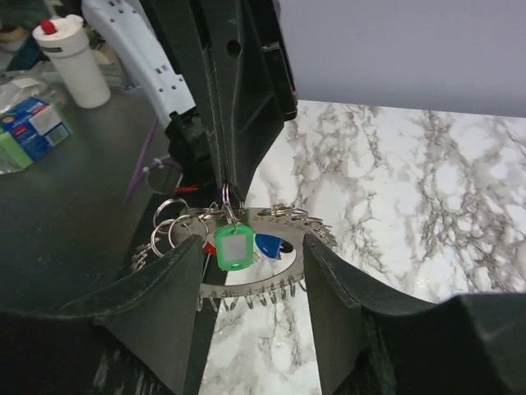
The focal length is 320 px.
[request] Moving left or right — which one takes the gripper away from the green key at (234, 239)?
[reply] Right.
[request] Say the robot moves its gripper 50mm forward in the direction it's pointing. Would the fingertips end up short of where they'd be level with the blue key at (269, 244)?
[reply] No.
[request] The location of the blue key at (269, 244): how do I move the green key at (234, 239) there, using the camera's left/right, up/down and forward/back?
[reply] Right 20mm, down 8mm and forward 32mm.
